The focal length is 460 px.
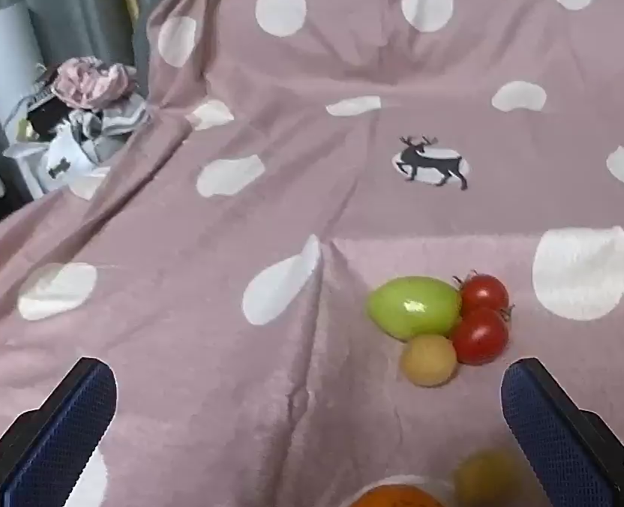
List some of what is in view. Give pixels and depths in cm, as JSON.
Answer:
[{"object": "pale round fruit", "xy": [430, 359], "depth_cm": 21.5}, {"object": "green fruit", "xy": [414, 305], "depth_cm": 23.4}, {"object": "small yellowish fruit", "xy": [487, 479], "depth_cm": 15.9}, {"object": "pink dotted cloth", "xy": [241, 135], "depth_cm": 49.1}]

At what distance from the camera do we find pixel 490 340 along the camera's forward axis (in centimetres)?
21.9

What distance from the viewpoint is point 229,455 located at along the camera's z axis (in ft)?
0.602

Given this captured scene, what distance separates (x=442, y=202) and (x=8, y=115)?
1058 mm

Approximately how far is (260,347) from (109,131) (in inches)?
19.75

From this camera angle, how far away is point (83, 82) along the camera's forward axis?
618 mm

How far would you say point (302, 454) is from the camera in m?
0.186

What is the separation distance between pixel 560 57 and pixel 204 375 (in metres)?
0.527

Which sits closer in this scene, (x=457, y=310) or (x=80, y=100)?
(x=457, y=310)

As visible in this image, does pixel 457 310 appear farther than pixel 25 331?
No

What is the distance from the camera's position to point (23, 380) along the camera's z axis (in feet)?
0.834

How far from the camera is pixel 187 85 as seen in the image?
0.564 m

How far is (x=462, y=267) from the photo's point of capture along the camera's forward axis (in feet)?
0.863

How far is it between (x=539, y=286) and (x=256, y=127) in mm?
356

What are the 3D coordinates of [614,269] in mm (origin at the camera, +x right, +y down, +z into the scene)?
(186, 12, 240)

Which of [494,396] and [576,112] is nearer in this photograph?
[494,396]

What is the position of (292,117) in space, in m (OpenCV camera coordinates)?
(-0.022, -0.156, 0.515)

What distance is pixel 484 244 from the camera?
10.30 inches
